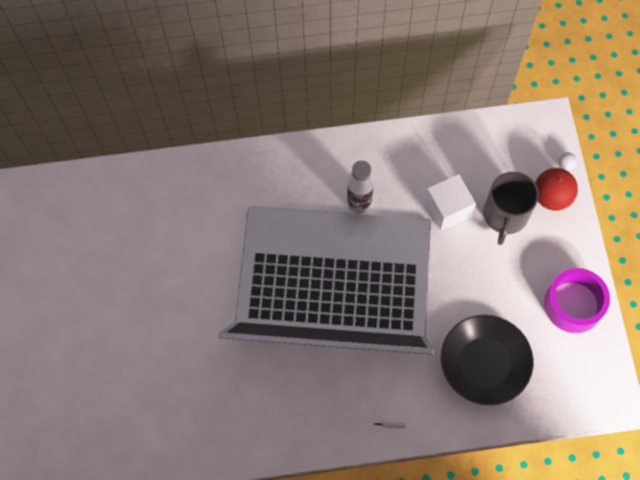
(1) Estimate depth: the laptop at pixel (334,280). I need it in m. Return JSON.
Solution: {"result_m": 1.68}
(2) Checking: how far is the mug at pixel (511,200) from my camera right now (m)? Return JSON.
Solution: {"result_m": 1.74}
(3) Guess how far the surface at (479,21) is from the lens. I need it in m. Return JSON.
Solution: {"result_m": 1.96}
